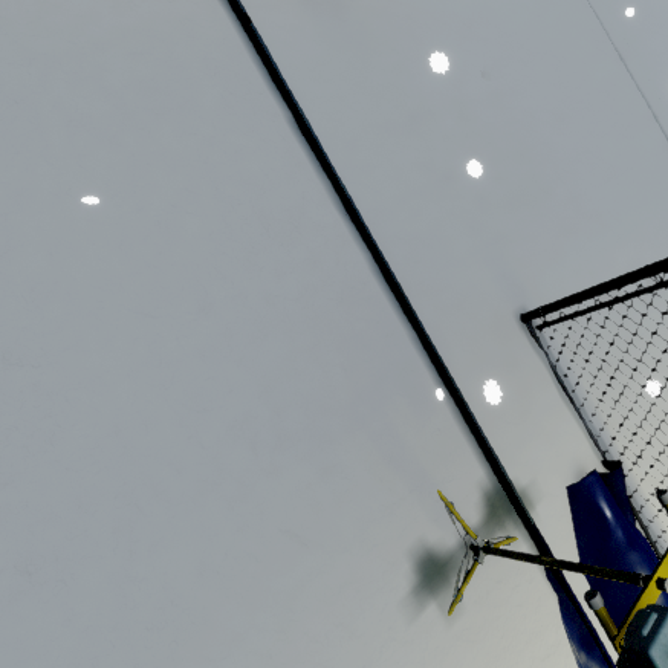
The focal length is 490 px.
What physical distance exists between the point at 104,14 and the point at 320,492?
3530 millimetres

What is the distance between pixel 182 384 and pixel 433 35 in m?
3.98

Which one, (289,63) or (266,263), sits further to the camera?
(289,63)

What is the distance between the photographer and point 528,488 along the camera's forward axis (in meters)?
3.66

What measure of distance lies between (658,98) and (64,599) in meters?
7.96

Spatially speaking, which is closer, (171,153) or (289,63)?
(171,153)

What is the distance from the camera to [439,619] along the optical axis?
3.31m

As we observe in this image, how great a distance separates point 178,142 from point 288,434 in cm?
211

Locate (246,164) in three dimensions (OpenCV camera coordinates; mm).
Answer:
(-615, -1238, 3574)

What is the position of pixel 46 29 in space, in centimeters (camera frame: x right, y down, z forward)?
(-182, -196, 325)

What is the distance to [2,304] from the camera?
2813 mm

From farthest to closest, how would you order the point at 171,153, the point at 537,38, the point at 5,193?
the point at 537,38
the point at 171,153
the point at 5,193

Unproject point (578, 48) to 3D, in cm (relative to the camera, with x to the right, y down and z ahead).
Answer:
(302, -353, 555)

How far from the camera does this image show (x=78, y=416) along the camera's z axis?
2.82m

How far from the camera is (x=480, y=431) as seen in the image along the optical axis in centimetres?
379

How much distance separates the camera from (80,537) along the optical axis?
2705mm

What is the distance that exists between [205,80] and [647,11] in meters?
7.82

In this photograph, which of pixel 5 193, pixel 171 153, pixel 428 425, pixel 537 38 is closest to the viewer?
pixel 5 193

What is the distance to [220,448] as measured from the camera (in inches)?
120

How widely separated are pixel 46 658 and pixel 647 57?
9.43 metres

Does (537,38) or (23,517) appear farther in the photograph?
(537,38)

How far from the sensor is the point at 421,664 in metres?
3.19

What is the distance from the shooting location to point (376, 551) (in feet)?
10.7
